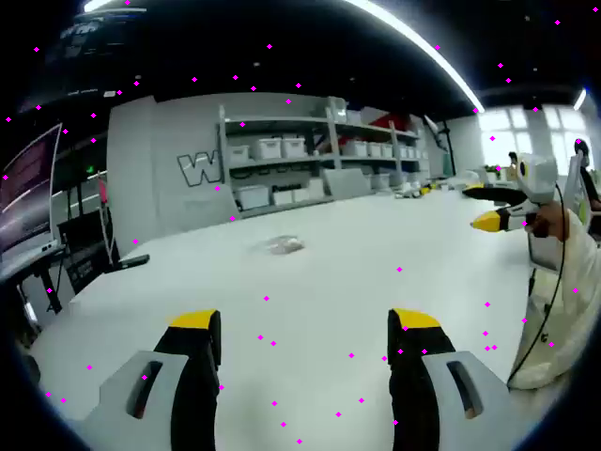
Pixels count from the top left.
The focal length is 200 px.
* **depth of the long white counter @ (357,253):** 35.9 cm
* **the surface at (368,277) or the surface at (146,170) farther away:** the surface at (146,170)
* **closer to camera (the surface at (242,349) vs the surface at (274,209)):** the surface at (242,349)
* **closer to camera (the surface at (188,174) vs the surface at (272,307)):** the surface at (272,307)
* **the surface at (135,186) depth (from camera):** 188.3 cm
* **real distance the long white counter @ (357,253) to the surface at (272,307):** 20.0 cm
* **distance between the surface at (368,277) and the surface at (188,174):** 276.2 cm
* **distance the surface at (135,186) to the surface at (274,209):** 194.9 cm
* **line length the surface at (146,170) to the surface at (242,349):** 282.5 cm
